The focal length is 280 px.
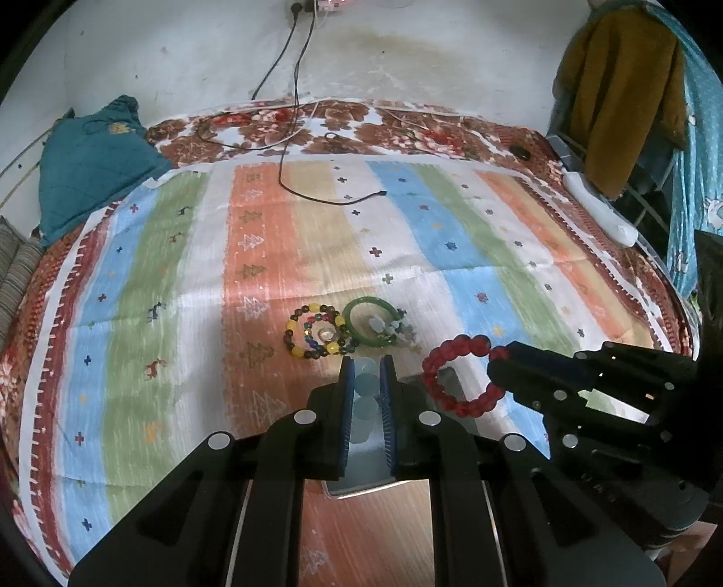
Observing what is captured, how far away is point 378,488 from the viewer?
0.179 metres

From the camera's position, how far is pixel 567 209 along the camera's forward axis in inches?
29.57

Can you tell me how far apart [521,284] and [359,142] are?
57.4 centimetres

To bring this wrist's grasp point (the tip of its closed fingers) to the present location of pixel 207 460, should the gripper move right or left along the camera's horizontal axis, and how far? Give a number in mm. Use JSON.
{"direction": "left", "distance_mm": 42}

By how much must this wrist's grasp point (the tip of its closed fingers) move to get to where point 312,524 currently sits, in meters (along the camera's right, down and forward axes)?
(-0.050, 0.176, 0.060)

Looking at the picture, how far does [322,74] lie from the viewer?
705 millimetres

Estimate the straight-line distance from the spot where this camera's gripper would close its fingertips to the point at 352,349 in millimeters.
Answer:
199

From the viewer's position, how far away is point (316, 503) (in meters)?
0.207

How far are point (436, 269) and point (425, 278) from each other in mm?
29

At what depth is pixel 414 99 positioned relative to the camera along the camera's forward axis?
84.4 cm

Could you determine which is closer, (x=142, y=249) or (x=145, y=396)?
(x=145, y=396)

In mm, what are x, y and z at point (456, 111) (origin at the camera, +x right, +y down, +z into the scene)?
(368, -762, 903)

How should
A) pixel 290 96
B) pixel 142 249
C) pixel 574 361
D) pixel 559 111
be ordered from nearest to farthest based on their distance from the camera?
pixel 574 361 → pixel 142 249 → pixel 290 96 → pixel 559 111

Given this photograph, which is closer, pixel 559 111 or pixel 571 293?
pixel 571 293

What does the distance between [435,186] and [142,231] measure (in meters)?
0.649

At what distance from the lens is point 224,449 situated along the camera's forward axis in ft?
0.200

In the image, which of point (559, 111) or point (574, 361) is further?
point (559, 111)

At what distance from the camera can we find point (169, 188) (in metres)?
0.466

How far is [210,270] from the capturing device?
1.173 feet

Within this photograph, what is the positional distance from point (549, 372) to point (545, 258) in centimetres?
52.5

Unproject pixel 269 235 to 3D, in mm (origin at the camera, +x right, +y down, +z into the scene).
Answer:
(-157, -102, 424)

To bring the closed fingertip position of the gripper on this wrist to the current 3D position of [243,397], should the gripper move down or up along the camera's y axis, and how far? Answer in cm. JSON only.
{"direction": "down", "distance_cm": 6.9}

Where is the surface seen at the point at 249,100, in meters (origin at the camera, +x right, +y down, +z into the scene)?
(-0.395, -0.668, 0.705)

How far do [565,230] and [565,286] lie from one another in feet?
0.963

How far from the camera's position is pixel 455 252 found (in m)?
0.463

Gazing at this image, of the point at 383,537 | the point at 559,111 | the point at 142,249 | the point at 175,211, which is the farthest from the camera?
the point at 559,111

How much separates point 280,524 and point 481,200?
72.1 cm
